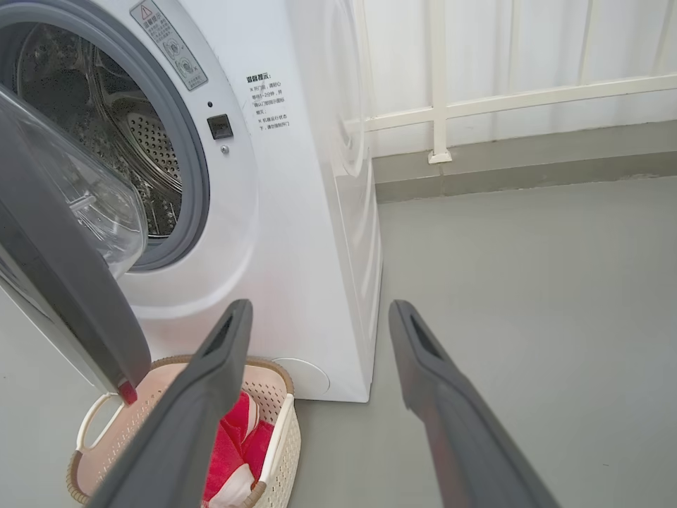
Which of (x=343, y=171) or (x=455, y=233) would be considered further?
(x=455, y=233)

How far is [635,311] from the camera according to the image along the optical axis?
627 millimetres

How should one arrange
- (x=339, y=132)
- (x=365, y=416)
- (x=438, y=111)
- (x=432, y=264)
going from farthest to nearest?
(x=438, y=111) > (x=432, y=264) > (x=365, y=416) > (x=339, y=132)

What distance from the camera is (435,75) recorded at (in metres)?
0.992

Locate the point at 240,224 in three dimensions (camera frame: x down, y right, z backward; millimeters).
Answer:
(-34, -116, -395)

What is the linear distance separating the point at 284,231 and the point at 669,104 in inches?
53.38

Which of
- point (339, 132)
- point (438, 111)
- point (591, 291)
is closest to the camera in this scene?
point (339, 132)

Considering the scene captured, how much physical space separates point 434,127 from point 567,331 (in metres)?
0.701

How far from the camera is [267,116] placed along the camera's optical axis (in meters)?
0.302

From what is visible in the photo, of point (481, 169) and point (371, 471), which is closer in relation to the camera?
point (371, 471)

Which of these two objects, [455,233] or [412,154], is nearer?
[455,233]

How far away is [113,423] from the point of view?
1.543 ft

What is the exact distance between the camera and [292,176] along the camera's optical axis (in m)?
0.332

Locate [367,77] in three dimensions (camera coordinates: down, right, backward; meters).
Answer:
(-0.533, 0.082, -1.050)

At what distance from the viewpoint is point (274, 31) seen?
0.264 m

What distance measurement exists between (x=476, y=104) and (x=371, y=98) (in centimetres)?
30.7

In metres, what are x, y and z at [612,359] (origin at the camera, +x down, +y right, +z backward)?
(0.162, 0.419, -0.556)

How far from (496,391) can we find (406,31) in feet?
3.157

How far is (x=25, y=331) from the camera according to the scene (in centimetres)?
89.1

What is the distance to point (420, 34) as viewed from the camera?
3.265ft

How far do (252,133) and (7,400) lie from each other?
0.900 meters

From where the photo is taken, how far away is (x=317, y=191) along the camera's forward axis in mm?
338

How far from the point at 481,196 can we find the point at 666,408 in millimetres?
716
